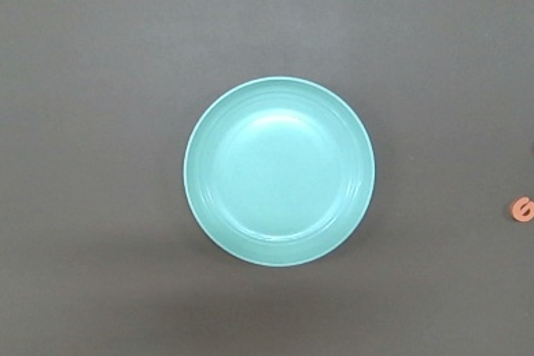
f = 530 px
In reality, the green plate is 19.5 cm wide.
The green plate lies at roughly 56.5 cm from the camera.
